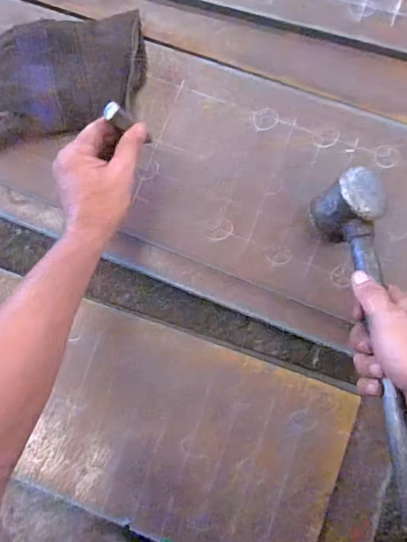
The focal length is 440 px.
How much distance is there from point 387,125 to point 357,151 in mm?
44

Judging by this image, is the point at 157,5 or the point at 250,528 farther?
the point at 157,5

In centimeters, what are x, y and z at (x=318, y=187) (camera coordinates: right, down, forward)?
(11.9, -8.7, 47.3)

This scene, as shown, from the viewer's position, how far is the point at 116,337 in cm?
50.2

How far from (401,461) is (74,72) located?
50.3 cm

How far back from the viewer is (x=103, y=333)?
503 mm

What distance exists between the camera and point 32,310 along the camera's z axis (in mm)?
353

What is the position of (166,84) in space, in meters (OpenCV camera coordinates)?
(-0.044, -0.218, 0.513)

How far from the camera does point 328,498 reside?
0.48m

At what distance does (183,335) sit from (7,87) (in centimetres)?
34.1

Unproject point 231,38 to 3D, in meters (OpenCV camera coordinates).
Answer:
(0.032, -0.277, 0.531)

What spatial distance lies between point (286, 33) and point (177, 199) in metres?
0.23

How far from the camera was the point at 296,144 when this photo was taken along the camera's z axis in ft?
1.63

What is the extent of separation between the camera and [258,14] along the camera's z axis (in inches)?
20.56

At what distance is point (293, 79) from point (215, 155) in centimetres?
13.4

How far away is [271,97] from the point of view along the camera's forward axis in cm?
50.7

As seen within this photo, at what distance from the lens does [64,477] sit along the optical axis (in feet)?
1.62

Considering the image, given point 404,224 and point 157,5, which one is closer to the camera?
point 404,224

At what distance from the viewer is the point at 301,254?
47.6 cm

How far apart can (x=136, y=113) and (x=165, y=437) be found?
0.37 meters
